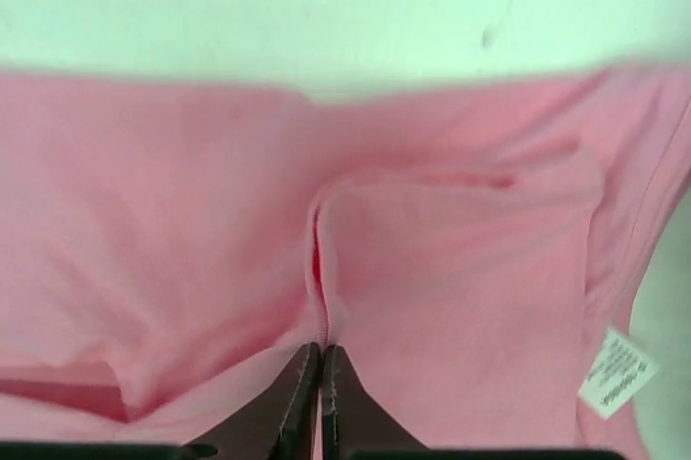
Q1. Someone directly behind the camera, looking where it looks, wants to face the cloth at 140,243. Should they turn left or right?
1) right
2) left
A1. 2

Q2. Would tapping the cloth at 140,243 from the right move it closer to the middle of the image?
1) yes
2) no
A2. 2

